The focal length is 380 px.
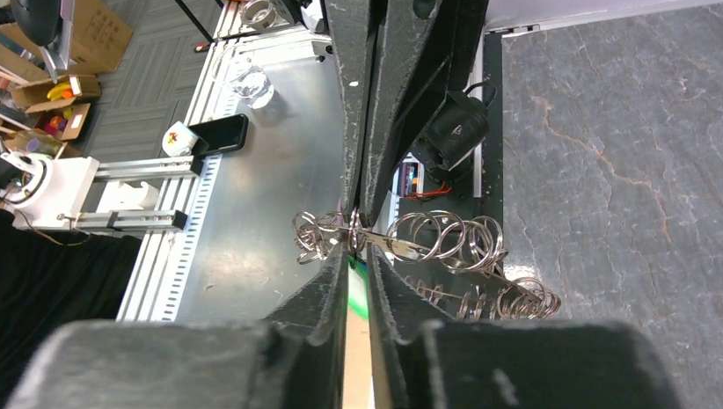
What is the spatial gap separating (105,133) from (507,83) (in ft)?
8.003

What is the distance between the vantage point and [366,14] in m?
0.127

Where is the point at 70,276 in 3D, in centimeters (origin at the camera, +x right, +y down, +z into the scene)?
(-62.3, 15.5, 80.5)

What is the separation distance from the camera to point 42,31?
0.399 m

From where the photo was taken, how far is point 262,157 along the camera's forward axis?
68.2cm

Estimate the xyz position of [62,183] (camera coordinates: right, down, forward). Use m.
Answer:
(-0.584, -0.041, 0.735)

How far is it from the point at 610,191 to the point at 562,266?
0.385ft

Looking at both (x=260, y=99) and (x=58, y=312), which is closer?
(x=260, y=99)

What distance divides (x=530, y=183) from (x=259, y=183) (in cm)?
43.2

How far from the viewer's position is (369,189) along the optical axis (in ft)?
0.465

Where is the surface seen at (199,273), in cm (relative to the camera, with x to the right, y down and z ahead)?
(-26.8, 11.5, 62.5)

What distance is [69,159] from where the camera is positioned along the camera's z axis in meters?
0.761

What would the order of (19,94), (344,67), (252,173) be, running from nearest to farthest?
(344,67)
(252,173)
(19,94)

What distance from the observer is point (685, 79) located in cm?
49.7

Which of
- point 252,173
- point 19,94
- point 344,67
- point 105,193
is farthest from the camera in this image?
point 19,94

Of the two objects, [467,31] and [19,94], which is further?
[19,94]

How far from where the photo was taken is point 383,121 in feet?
0.442

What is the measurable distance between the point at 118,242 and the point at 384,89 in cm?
95.0

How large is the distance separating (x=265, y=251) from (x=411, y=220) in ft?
0.779

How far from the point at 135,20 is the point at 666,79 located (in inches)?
125.75

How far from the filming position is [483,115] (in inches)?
17.00

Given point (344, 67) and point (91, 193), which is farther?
point (91, 193)

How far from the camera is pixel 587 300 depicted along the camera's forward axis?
17.14 inches
